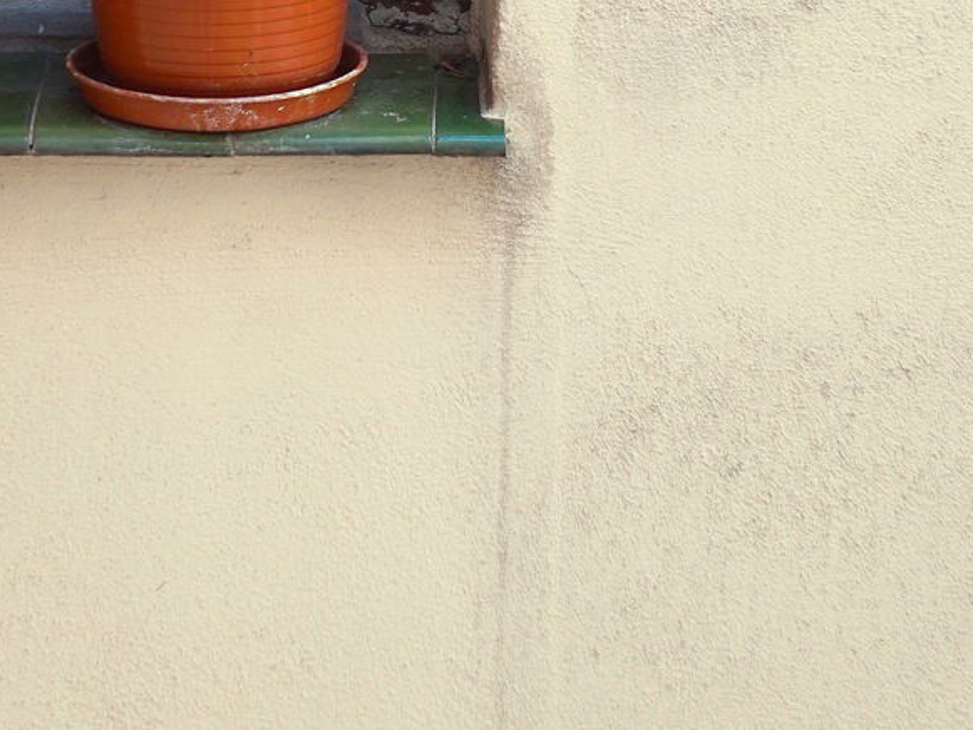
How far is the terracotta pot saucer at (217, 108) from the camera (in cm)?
360.5
